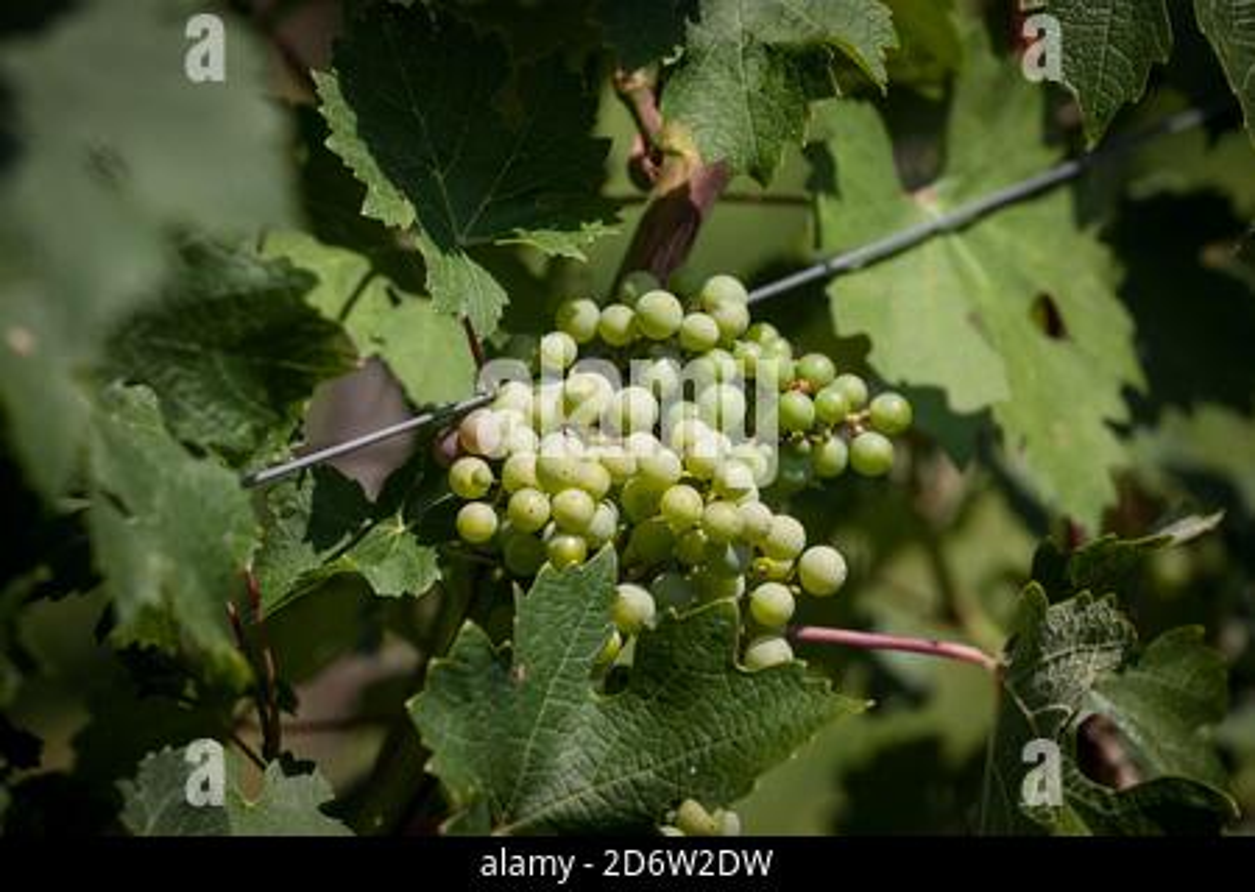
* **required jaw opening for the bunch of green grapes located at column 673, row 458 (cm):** 11.1
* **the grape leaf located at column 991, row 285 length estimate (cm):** 15.0
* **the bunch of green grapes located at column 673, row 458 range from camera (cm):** 63.4
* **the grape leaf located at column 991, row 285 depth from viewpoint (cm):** 81.2
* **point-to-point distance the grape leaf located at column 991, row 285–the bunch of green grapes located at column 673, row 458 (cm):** 21.5
